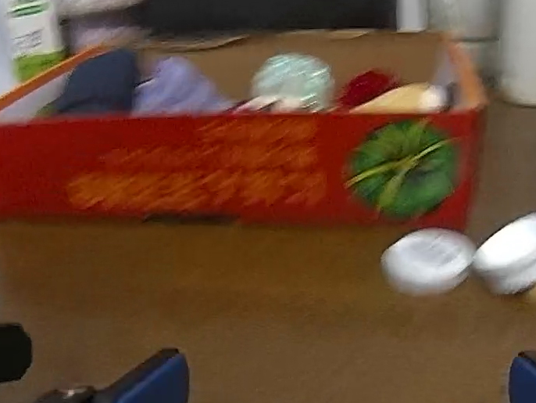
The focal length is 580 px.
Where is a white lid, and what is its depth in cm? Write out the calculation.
Position in the image: (424, 260)
Opposite edges: (380, 262), (471, 262)
Size in the image = 471 - 380 = 91 px
True size ≈ 4.4 cm
Depth = focal length · true size / size in the image = 580 · 4.4 / 91 = 28.0 cm
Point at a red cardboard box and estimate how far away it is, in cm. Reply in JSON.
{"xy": [225, 181], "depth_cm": 31.5}
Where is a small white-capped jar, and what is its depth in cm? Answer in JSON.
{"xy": [522, 255], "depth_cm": 25.5}
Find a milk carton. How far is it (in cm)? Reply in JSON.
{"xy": [30, 1], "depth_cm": 59.3}
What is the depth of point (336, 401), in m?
0.21
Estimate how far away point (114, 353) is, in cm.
23.4
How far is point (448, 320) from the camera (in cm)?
25.3
